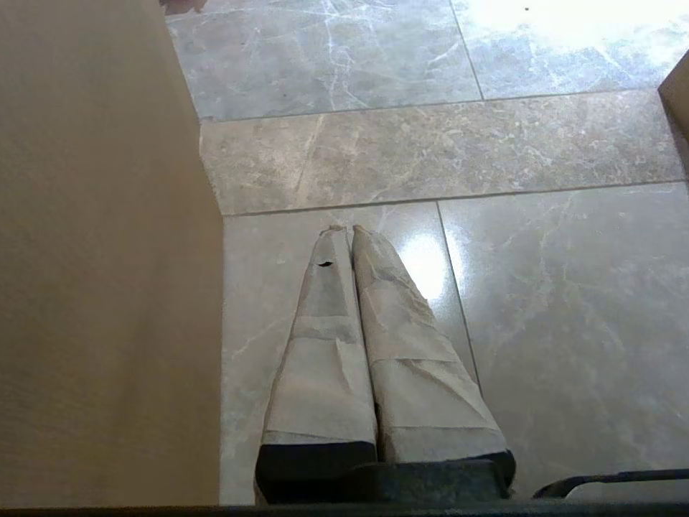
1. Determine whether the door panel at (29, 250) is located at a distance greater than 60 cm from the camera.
No
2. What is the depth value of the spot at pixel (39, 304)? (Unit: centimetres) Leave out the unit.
26.7
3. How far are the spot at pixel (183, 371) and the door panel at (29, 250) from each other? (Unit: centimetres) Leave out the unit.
30.5
